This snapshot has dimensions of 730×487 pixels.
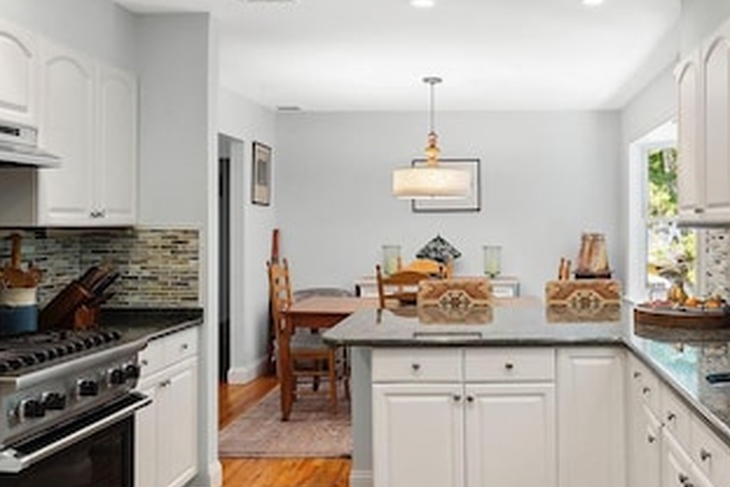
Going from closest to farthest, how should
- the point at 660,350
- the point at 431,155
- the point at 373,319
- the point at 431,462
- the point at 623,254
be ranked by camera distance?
the point at 660,350
the point at 431,462
the point at 373,319
the point at 431,155
the point at 623,254

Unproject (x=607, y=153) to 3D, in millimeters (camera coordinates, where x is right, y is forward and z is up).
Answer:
(2416, 7001, 899)

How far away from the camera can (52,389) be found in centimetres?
260

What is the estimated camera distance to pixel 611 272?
22.2 feet

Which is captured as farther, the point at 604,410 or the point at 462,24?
the point at 462,24

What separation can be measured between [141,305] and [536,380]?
2101 millimetres

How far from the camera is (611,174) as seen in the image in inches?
275

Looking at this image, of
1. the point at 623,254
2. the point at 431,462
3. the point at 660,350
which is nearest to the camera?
the point at 660,350

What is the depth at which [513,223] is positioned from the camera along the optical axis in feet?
23.4

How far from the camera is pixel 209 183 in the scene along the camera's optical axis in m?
3.97

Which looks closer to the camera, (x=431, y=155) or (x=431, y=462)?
(x=431, y=462)

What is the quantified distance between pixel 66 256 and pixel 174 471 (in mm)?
1209

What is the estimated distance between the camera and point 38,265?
12.5 feet

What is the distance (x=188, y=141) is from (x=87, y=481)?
1781 mm

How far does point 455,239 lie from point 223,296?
221 cm

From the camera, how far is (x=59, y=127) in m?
3.41

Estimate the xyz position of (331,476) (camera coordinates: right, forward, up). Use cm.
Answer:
(-16, 411, -126)

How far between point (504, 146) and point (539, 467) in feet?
15.2

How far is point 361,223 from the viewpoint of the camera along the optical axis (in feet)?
24.0

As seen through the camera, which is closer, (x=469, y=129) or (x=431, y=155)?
(x=431, y=155)

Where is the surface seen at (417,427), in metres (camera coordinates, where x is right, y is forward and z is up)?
(0.23, 3.06, -0.76)

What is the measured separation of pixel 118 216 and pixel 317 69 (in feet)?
6.73

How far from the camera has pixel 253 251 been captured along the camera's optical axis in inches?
267
